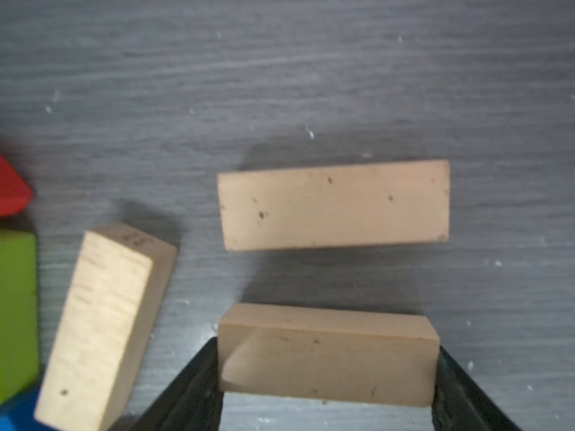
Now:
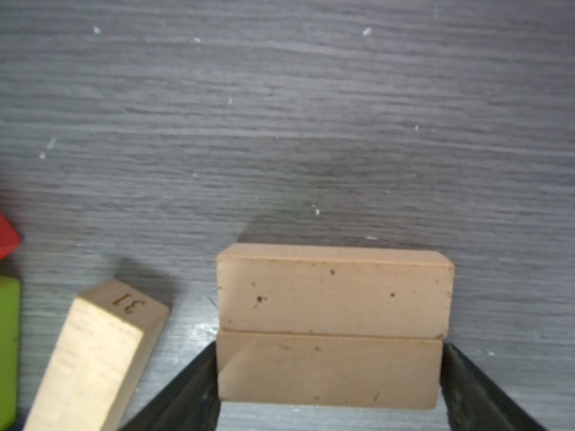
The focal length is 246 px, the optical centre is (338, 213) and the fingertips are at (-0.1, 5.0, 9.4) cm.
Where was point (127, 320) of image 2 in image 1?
[137, 250]
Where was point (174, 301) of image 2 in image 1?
[180, 240]
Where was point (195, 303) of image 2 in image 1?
[201, 240]
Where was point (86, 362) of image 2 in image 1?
[100, 296]
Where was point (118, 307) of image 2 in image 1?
[128, 241]
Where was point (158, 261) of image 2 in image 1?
[163, 201]
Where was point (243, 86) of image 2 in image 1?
[230, 18]
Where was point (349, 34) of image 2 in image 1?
out of view
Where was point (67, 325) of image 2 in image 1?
[81, 260]
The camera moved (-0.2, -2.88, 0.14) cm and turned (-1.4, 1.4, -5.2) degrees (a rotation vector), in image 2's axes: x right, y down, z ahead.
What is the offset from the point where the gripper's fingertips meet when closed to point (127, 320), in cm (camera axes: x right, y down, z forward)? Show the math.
Match in image 1: (137, 250)
Lens distortion: small
Corrected for the turn = (137, 250) rotated by (1.4, -1.4, 5.2) degrees = (125, 226)
Shift in y = 226 − 320 = -94 px
Pixels from centre = 226 − 213 = 13 px
Depth = (focal length × move down − pixels from centre × move ahead) / shift = (246 × (-2.88) − 13 × 0.14) / (-94) = (-708.48 − 1.82) / (-94) = -710.3 / (-94) = 7.6 cm
Right of the camera ≈ -6.5 cm
Down from the camera ≈ 3.1 cm
From the fingertips = (right, down, depth) − fingertips = (-6.5, 3.1, 7.6) − (-0.1, 5.0, 9.4) = (-6.4, -1.9, -1.8) cm
Between the fingers? no
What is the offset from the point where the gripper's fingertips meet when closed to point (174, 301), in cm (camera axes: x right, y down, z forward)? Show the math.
Match in image 1: (180, 240)
Lens distortion: small
Corrected for the turn = (180, 240) rotated by (1.4, -1.4, 5.2) degrees = (170, 219)
Shift in y = 219 − 301 = -82 px
Pixels from centre = 219 − 213 = 6 px
Depth = (focal length × move down − pixels from centre × move ahead) / shift = (246 × (-2.88) − 6 × 0.14) / (-82) = (-708.48 − 0.84) / (-82) = -709.32 / (-82) = 8.7 cm
Right of the camera ≈ -5.8 cm
Down from the camera ≈ 2.9 cm
From the fingertips = (right, down, depth) − fingertips = (-5.8, 2.9, 8.7) − (-0.1, 5.0, 9.4) = (-5.7, -2.1, -0.7) cm
Between the fingers? no
